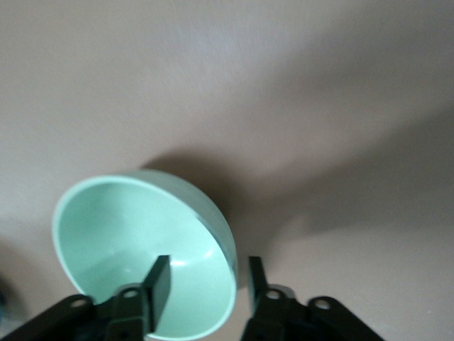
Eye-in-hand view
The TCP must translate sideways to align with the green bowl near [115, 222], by 3.1 inches left.
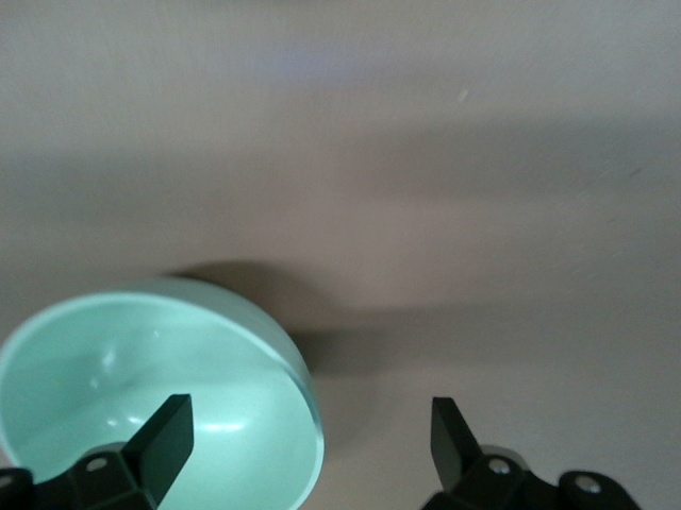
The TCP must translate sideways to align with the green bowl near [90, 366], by 4.5 inches left.
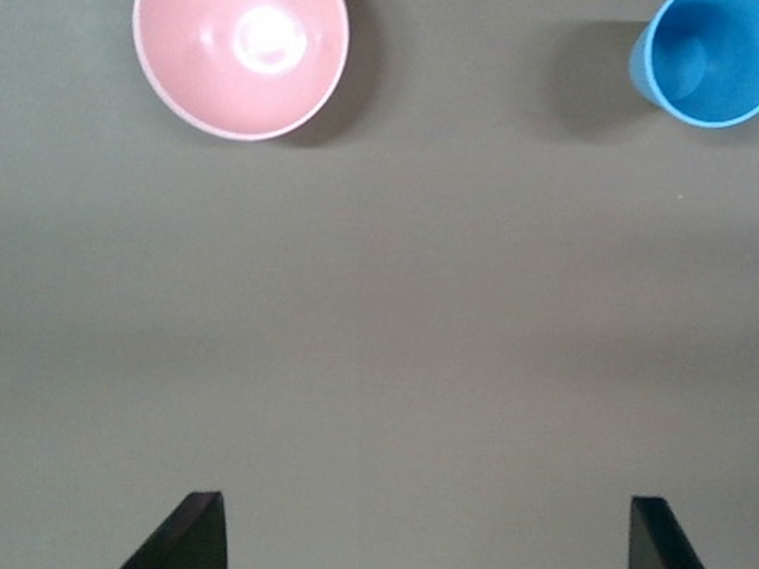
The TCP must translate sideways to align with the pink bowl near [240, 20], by 6.0 inches left.
